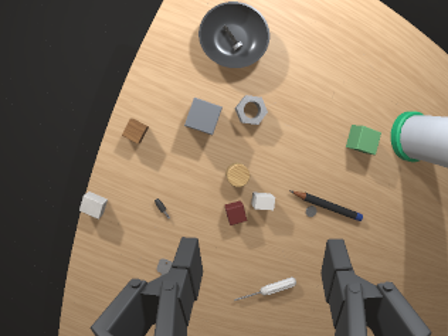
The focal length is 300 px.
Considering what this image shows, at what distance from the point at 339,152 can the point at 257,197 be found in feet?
0.51

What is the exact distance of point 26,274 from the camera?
1.22 meters

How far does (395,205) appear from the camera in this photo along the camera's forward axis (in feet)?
1.59

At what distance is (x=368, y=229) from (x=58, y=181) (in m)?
1.19

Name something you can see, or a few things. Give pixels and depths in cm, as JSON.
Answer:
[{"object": "cube", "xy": [203, 116], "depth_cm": 38.9}, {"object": "nut", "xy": [258, 105], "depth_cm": 41.9}, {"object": "bowl", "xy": [241, 30], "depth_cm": 41.0}, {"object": "block", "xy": [263, 202], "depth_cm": 42.7}, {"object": "cylinder", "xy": [237, 175], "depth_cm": 42.2}]

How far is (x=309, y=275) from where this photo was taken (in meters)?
0.48

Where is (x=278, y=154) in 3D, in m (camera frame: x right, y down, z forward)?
(0.081, -0.021, 0.447)

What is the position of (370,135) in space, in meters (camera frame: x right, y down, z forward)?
(0.220, -0.050, 0.419)

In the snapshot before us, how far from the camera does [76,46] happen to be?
3.610 ft

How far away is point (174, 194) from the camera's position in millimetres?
440

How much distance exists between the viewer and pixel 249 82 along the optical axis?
42.7 centimetres

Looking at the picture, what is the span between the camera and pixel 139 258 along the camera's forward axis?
44.9 centimetres

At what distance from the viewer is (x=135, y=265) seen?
0.45m
